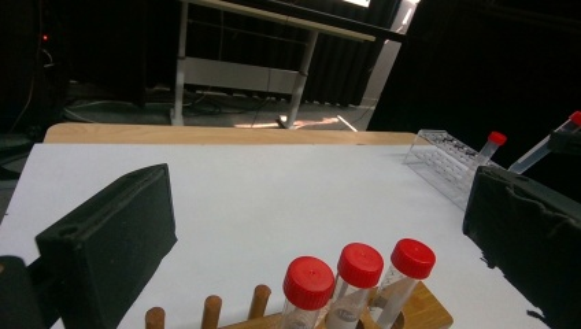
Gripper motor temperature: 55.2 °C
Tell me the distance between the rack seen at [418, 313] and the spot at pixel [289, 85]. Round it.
The distance is about 1.9 m.

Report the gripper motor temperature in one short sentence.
The gripper motor temperature is 55.2 °C.

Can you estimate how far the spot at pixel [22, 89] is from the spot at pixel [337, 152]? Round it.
About 1.3 m, straight-line.

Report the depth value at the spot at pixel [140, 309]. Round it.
Approximately 0.2 m.

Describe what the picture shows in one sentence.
A gripper with dark jaws is held over a white tabletop, with red-capped clear tubes in a wooden rack in front and a transparent rack on the right.

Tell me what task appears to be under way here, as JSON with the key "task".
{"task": "handling capped test tubes, possibly moving them between racks"}

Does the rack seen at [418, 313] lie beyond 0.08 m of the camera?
yes

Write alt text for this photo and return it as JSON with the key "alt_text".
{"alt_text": "Two dark gripper jaws over a white-covered table with red-capped tubes in a wooden rack and a clear plastic rack to the right."}

